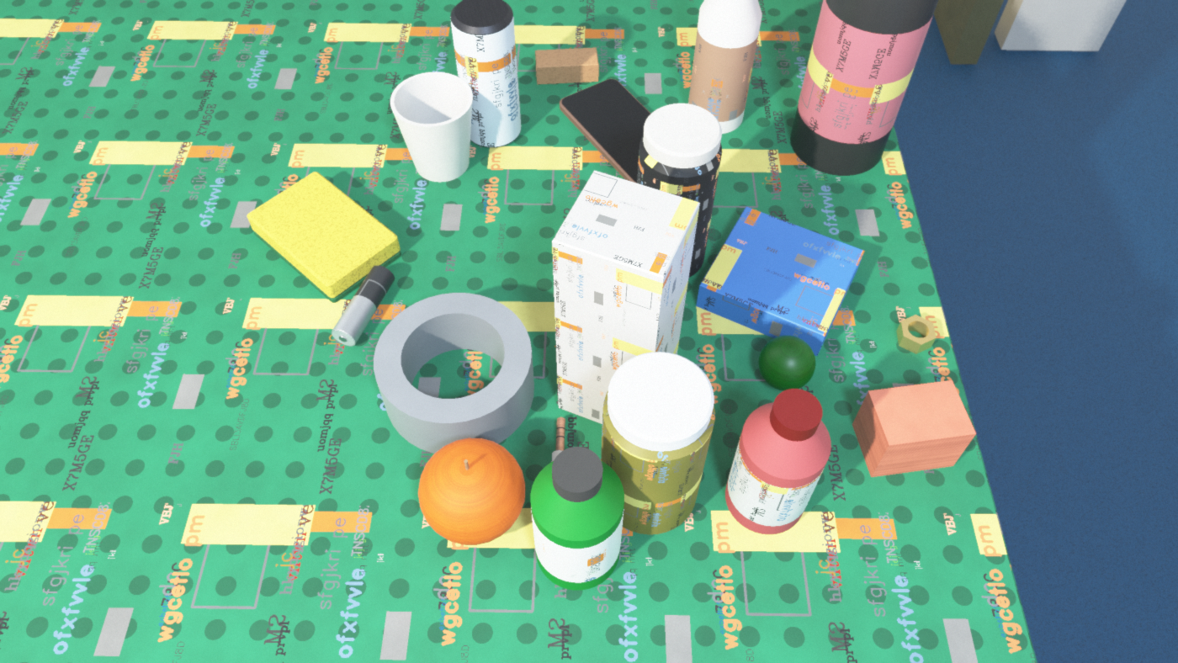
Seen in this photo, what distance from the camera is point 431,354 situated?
72.5 cm

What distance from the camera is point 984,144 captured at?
199.6cm

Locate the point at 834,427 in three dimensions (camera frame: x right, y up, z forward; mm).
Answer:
(186, -73, 695)

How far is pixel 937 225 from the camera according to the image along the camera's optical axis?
1.857 m

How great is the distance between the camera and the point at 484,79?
0.799 metres

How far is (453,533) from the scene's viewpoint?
601 millimetres

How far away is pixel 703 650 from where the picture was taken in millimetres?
597

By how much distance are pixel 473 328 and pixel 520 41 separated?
394 mm

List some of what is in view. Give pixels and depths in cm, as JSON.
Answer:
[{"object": "phone", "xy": [609, 123], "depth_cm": 87.8}, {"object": "block", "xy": [912, 428], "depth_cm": 63.9}]

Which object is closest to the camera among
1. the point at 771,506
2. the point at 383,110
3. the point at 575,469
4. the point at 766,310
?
the point at 575,469

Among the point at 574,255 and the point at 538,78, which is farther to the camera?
the point at 538,78

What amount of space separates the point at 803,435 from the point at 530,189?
38.7 cm

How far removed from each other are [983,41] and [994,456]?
1052mm

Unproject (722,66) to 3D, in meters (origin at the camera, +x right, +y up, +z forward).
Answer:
(0.119, 0.236, 0.818)

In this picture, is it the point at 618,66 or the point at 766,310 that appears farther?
the point at 618,66

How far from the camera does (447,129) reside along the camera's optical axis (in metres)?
0.783

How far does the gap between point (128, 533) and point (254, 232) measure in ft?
0.913

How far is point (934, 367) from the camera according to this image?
72.7 centimetres
